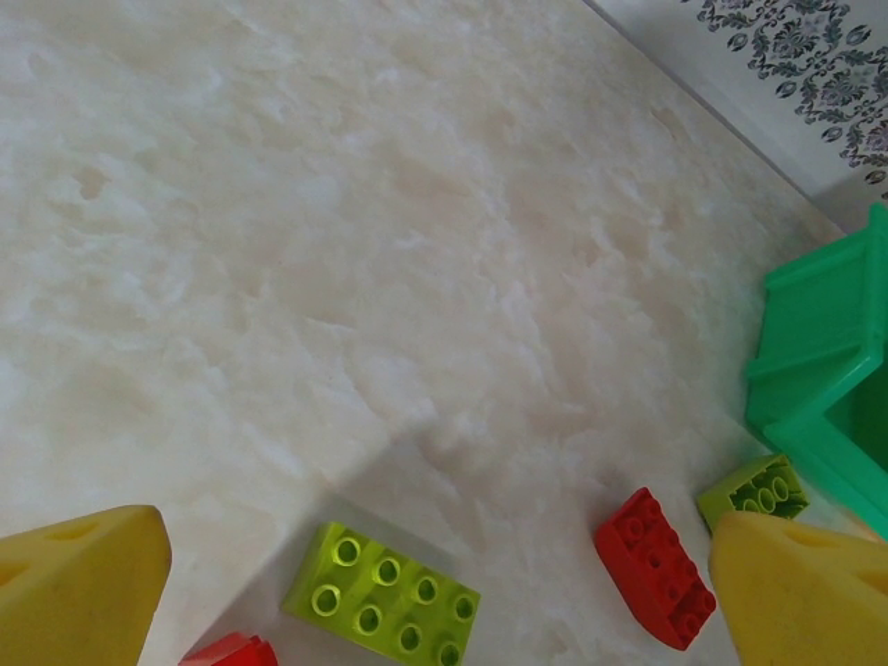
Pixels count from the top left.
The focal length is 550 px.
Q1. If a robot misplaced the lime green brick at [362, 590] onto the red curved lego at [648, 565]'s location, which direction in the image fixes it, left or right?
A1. Left

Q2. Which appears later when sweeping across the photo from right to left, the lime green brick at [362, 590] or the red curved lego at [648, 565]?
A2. The lime green brick

